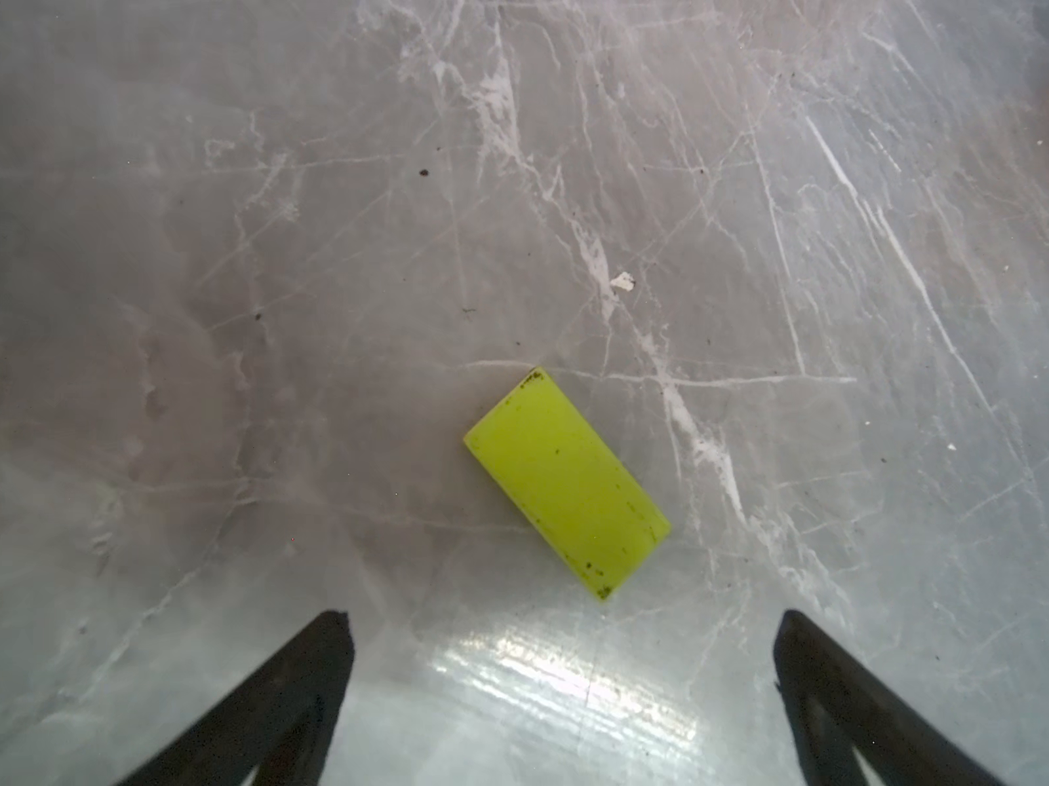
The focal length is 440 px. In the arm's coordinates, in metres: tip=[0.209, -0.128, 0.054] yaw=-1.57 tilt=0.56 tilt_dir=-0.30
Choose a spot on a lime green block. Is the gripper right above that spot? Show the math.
Lime green block: pixel (533, 440)
Going straight down, the gripper lands at: (533, 567)
Gap right in the image ≈ -0.002 m
Gap up in the image ≈ 0.038 m
Image right, in the arm's axes = (cos(yaw), sin(yaw)) = (cos(-1.57), sin(-1.57)) = (0.001, -1.000)
Image up, in the arm's axes = (-sin(yaw), cos(yaw)) = (1.000, 0.001)
Move = gap right · image right + gap up · image up = -0.002 · (0.001, -1.000) + 0.038 · (1.000, 0.001) = (0.038, 0.002) m
New position = tip + move = (0.209, -0.128) + (0.038, 0.002) = (0.247, -0.126) m
Distance to move = √(0.038² + 0.002²) = 0.038 m
Lined up (within 0.02 m)? 0.038 ≥ 0.02, so no
